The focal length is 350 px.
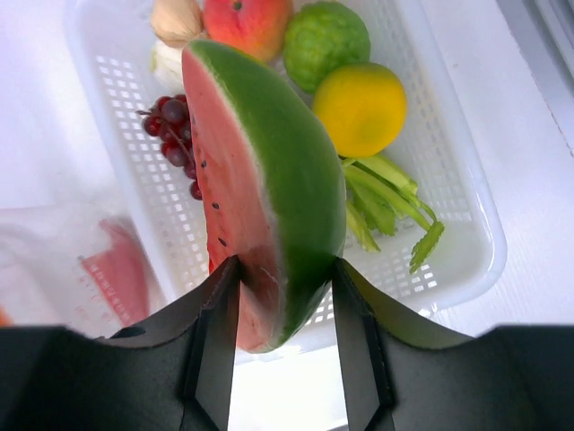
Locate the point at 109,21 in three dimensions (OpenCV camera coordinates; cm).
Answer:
(-16.3, -17.9, 31.3)

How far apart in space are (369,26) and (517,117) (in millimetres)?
159

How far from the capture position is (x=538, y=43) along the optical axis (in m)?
0.317

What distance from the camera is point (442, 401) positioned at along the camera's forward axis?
4.5 centimetres

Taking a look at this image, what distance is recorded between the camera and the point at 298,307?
0.130 metres

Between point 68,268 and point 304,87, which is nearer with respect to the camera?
point 304,87

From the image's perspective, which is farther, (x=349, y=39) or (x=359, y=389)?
(x=349, y=39)

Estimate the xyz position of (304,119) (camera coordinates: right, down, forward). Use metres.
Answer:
(0.005, -0.034, 0.119)

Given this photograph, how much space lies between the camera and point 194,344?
0.220 ft

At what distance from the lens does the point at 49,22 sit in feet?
1.389

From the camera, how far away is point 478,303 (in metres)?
0.341

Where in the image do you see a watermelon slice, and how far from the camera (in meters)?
[269, 180], 0.106 meters

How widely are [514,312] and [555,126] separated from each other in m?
0.177

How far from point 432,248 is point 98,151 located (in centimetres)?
39.3

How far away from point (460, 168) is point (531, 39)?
7.11 inches

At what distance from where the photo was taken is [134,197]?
11.89 inches

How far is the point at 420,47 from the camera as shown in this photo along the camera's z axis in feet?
0.771

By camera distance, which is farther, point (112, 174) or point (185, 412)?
point (112, 174)
